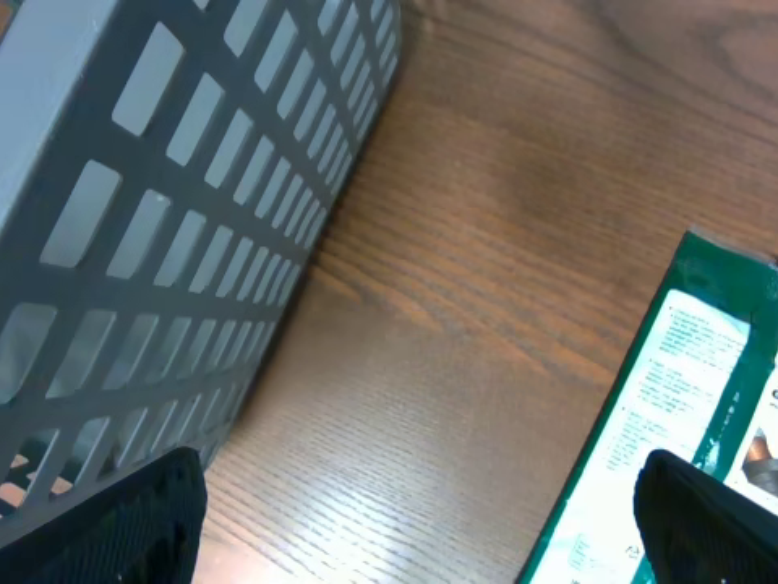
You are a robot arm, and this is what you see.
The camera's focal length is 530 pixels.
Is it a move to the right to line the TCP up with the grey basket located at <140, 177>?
No.
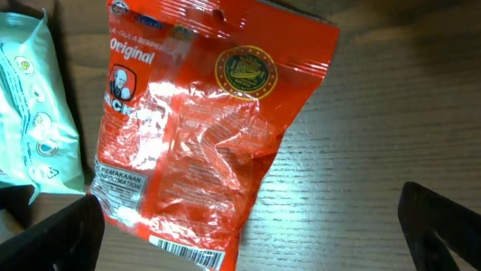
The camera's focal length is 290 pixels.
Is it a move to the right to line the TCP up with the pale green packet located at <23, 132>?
No.
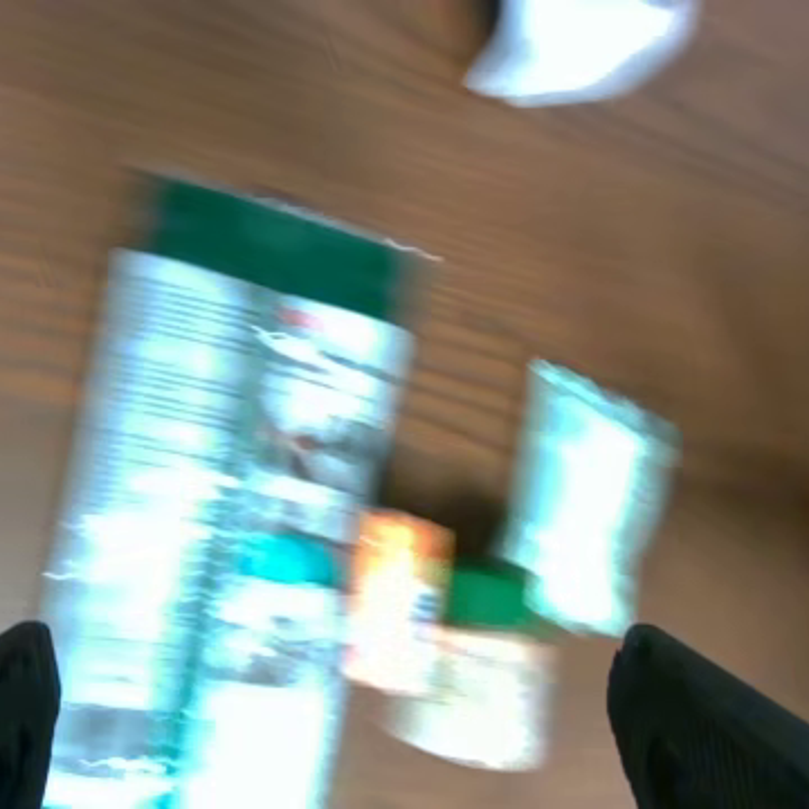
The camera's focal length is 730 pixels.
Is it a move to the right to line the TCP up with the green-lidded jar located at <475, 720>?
Yes.
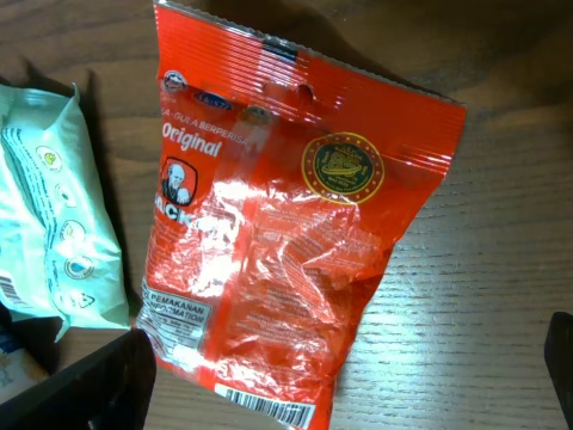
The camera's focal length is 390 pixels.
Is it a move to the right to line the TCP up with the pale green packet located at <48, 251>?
No.
